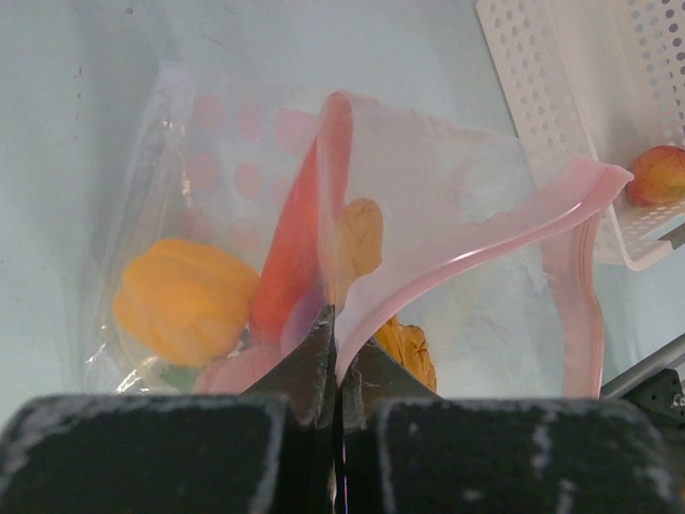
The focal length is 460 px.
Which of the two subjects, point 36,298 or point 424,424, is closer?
point 424,424

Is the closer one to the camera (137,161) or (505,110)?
(137,161)

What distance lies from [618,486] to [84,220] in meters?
0.346

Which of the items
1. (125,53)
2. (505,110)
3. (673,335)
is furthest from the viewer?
(673,335)

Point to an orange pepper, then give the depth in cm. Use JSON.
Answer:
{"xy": [183, 300], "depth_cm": 30.3}

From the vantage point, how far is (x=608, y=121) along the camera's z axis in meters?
0.508

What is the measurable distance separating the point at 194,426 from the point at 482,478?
0.020 m

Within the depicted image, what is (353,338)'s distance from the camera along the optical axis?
0.111m

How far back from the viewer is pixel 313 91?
377 millimetres

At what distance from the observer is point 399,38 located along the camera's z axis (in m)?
0.409

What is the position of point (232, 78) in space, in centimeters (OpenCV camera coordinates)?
(-8.4, -13.7, 35.3)

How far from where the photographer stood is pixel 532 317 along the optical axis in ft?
1.515

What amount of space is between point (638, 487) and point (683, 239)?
0.500 m

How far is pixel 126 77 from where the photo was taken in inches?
12.79

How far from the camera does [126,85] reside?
0.325m

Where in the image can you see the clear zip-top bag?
(446, 193)

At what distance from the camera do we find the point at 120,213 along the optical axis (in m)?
0.322

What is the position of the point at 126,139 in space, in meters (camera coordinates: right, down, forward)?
(-0.152, -0.083, 0.324)

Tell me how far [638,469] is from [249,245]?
0.337 meters
